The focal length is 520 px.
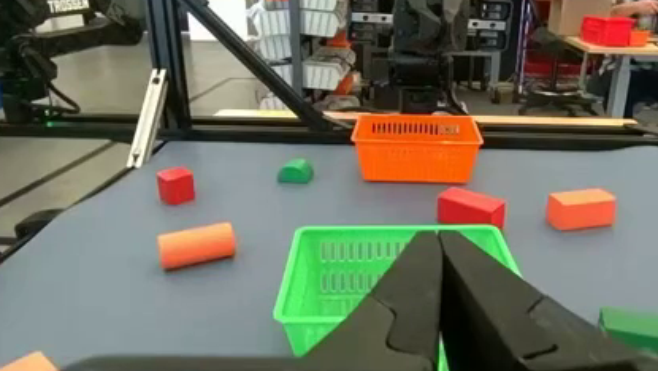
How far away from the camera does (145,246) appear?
0.491 meters

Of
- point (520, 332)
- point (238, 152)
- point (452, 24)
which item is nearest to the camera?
point (520, 332)

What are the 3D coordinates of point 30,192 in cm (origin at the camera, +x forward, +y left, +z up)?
(261.4, 141.3, -3.0)

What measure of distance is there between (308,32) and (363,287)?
2.615 metres

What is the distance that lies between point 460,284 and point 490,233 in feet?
1.015

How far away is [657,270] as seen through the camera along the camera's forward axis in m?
0.413

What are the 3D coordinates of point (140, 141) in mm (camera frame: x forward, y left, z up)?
(704, 246, 58)

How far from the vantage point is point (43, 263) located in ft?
1.540

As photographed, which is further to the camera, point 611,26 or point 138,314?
point 611,26

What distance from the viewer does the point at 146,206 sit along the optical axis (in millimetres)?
572

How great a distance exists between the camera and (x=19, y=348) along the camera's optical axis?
0.369 m

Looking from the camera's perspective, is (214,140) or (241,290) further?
(214,140)

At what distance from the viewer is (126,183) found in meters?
0.636

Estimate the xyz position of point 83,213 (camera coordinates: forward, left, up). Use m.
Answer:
(0.560, 0.251, -0.028)

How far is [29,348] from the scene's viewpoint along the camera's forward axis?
1.208 feet

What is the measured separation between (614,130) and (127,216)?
668 millimetres

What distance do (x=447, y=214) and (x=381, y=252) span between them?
0.139m

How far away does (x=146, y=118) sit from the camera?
0.719 metres

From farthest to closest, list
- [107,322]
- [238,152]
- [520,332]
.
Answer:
[238,152]
[107,322]
[520,332]

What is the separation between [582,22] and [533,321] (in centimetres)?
287.9

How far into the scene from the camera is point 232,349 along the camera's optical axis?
0.356m

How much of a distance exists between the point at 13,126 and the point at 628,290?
2.767 ft

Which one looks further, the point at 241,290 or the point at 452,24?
the point at 452,24
